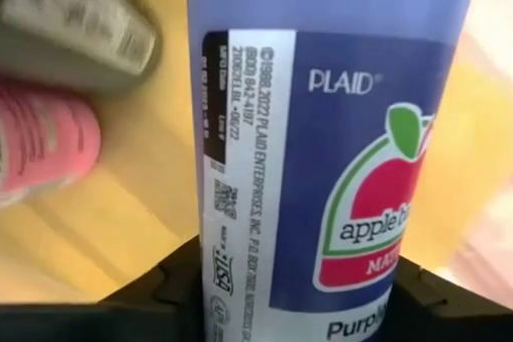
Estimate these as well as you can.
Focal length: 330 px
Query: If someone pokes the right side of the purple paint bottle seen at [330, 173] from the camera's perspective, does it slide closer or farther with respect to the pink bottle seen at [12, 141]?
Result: Closer.
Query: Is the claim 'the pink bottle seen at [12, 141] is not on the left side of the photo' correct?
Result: No.
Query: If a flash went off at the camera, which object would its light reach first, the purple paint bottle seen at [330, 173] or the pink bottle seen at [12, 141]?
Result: The purple paint bottle.
